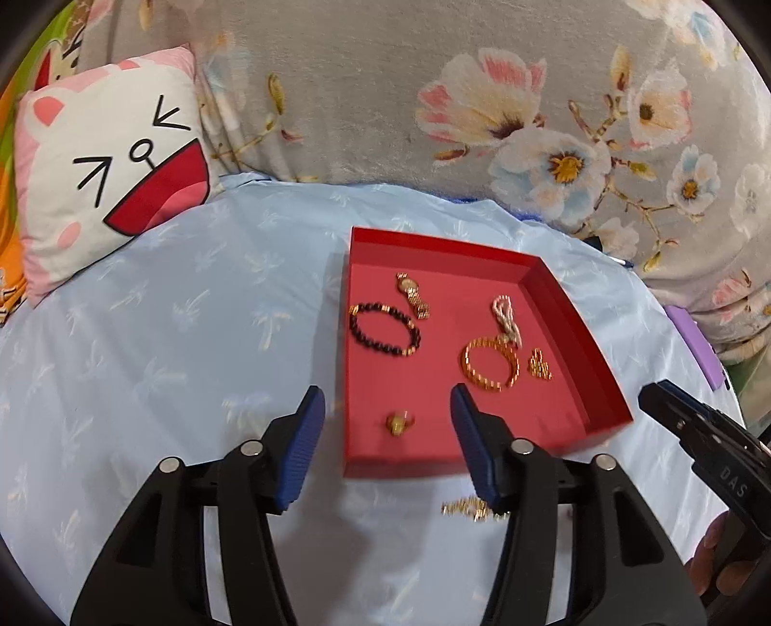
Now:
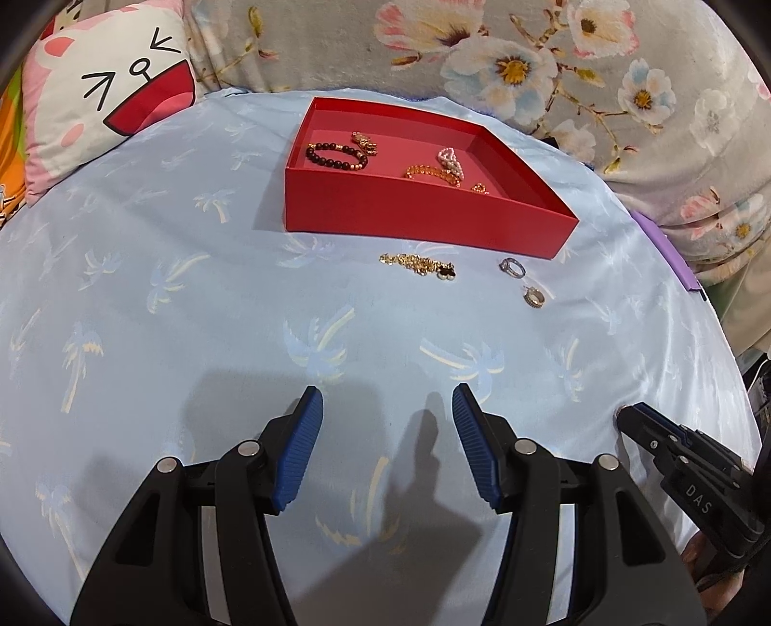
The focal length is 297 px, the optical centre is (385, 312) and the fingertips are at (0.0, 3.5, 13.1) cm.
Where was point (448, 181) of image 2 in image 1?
[506, 355]
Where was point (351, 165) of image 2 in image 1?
[402, 351]
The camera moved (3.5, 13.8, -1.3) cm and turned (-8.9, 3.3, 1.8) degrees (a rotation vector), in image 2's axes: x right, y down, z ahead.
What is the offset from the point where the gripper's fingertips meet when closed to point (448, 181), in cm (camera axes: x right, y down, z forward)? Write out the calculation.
In image 1: (506, 355)
Lens distortion: too large to triangulate
Depth ≈ 29.7 cm
Right of the camera ≈ 6.8 cm
Down from the camera ≈ -14.4 cm
From the fingertips = (right, down, depth) - fingertips = (6.8, -14.4, 29.7) - (0.0, 3.5, 13.1) = (6.8, -17.9, 16.6) cm
Is that point where the fingertips would close? no
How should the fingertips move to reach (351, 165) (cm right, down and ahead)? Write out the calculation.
In image 1: (402, 351)
Lens distortion: too large to triangulate
Depth ≈ 26.5 cm
Right of the camera ≈ -3.4 cm
Down from the camera ≈ -14.4 cm
From the fingertips = (right, down, depth) - fingertips = (-3.4, -14.4, 26.5) - (0.0, 3.5, 13.1) = (-3.4, -17.9, 13.4) cm
Is that point where the fingertips would close? no
